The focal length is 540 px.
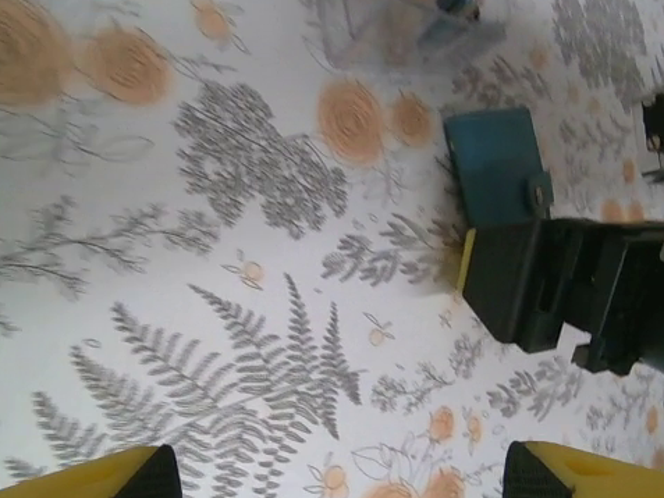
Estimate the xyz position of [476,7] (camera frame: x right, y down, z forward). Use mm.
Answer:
(60, -100, 227)

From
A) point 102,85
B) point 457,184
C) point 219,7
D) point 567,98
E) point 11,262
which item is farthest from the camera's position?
point 567,98

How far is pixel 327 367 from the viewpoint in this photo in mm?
243

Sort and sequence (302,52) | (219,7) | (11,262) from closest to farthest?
1. (11,262)
2. (219,7)
3. (302,52)

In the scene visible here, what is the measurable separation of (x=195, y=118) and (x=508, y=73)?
0.731 feet

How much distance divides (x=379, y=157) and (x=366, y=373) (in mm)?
107

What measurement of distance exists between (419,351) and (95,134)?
0.593 ft

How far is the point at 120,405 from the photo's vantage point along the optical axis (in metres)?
0.188

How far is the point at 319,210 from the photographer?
9.78 inches

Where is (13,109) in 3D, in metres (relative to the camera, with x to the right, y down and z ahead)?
(-0.104, -0.046, 0.177)

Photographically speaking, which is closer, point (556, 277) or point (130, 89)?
point (130, 89)

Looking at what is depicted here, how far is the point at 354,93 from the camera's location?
268 mm

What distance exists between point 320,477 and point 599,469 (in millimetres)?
179

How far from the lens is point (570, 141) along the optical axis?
15.31 inches

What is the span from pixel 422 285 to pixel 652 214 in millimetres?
291

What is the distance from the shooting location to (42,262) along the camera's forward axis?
0.178m

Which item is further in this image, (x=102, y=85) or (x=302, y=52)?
(x=302, y=52)

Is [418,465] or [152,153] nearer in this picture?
[152,153]

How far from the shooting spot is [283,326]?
23.1cm

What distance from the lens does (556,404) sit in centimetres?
34.9

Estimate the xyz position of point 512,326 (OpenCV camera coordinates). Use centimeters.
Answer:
(8.3, 3.5, 24.7)

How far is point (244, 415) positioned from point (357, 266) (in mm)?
87

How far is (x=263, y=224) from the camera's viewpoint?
0.755ft
